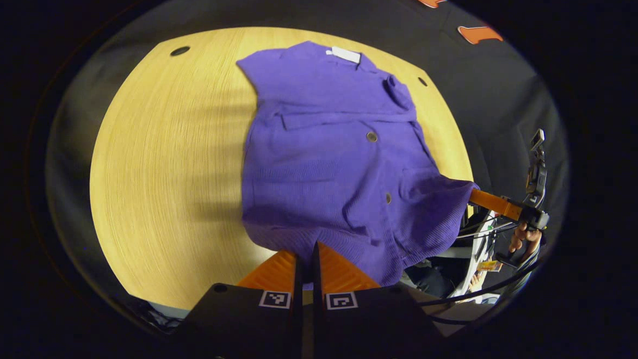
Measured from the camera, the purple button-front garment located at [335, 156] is 0.30 m away.
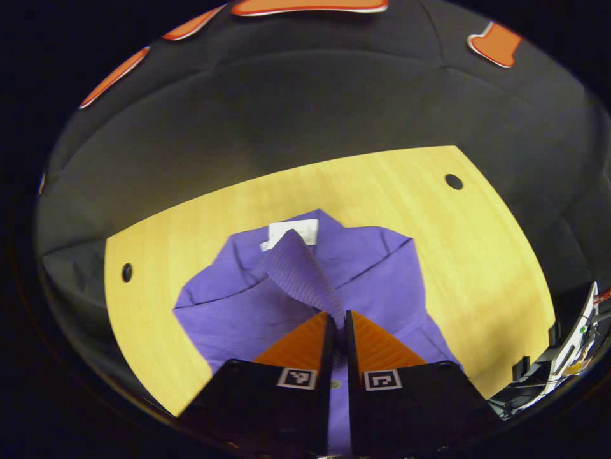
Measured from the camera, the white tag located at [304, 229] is 0.38 m away.
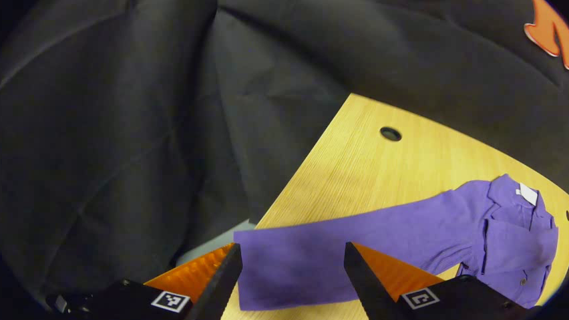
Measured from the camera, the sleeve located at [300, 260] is 0.25 m away.
